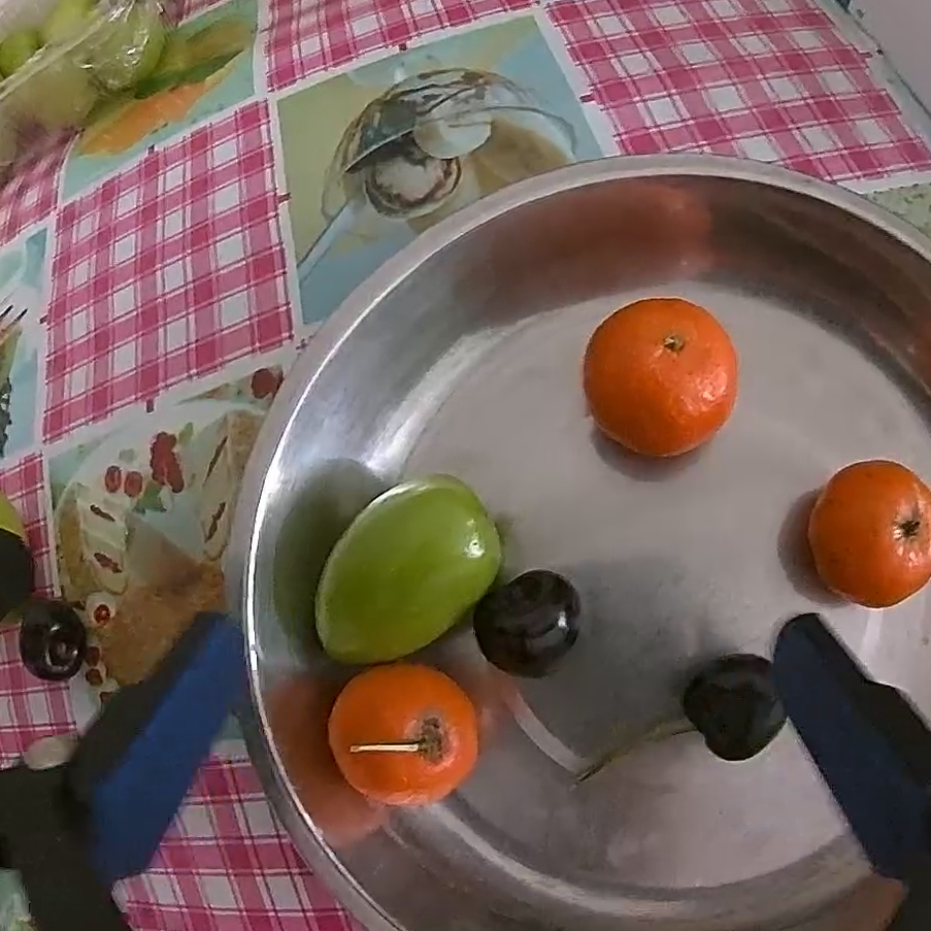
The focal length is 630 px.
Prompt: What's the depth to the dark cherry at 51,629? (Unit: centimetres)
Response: 16.6

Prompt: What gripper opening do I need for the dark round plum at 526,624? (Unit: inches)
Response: 1.0

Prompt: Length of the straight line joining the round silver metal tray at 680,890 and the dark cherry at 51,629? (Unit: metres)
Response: 0.212

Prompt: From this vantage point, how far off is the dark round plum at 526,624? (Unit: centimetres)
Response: 14.3

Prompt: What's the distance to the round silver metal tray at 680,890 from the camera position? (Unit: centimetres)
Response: 13.7

